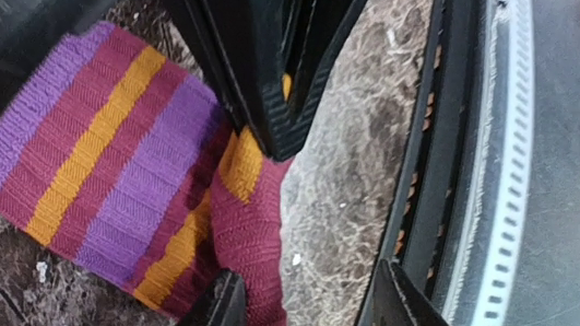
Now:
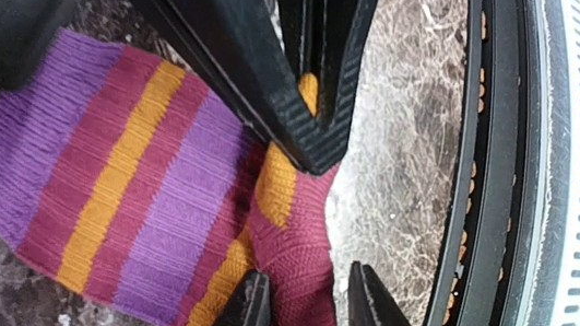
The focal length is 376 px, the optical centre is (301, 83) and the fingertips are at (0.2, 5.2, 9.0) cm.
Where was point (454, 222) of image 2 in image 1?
[394, 219]
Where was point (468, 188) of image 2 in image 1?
[407, 193]
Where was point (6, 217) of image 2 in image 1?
out of view
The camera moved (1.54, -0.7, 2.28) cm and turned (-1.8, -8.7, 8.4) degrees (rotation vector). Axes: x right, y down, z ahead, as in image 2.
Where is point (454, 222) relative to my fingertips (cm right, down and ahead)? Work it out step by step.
In image 1: (394, 219)
Lens distortion: too large to triangulate
Depth ≈ 15.0 cm
Right of the camera ≈ 6.8 cm
Down from the camera ≈ 6.2 cm
Offset = (right, down, depth) − fingertips = (6.8, 6.2, 15.0) − (0.2, 5.2, 9.0) = (6.6, 1.0, 6.0) cm
Would the fingertips close on that exact spot? no
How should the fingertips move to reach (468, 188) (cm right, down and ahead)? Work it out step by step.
In image 1: (407, 193)
Lens distortion: too large to triangulate
Depth ≈ 15.7 cm
Right of the camera ≈ 7.7 cm
Down from the camera ≈ 4.8 cm
Offset = (right, down, depth) − fingertips = (7.7, 4.8, 15.7) − (0.2, 5.2, 9.0) = (7.5, -0.4, 6.7) cm
Would the fingertips close on that exact spot? no
